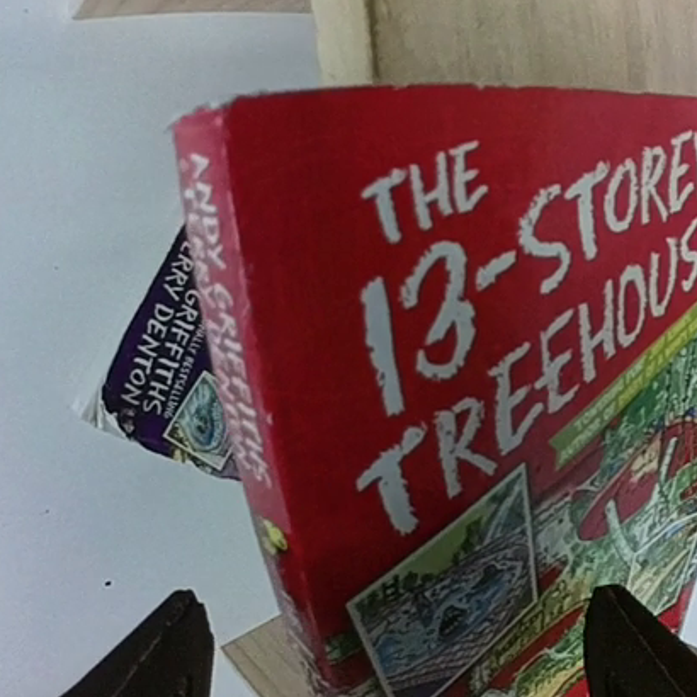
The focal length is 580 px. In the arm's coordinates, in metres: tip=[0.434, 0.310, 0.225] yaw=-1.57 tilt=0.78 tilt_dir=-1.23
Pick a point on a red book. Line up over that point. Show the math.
Red book: pixel (468, 288)
Going straight down, the gripper lands at: (397, 625)
Offset right in the picture ~ 0.000 m
Offset up in the picture ~ 0.060 m
Picture right, in the arm's axes = (cos(yaw), sin(yaw)) = (cos(-1.57), sin(-1.57)) = (0.001, -1.000)
Picture up, in the arm's axes = (-sin(yaw), cos(yaw)) = (1.000, 0.001)
Move = offset right * picture right + offset up * picture up = 0.000 * (0.001, -1.000) + 0.060 * (1.000, 0.001) = (0.060, 0.000) m
Goal = tip + move = (0.434, 0.310) + (0.060, 0.000) = (0.494, 0.310) m
Distance to move = sqrt(0.060**2 + 0.000**2) = 0.060 m
Lined up before moving (within 0.02 m)? 0.060 >= 0.02, so no
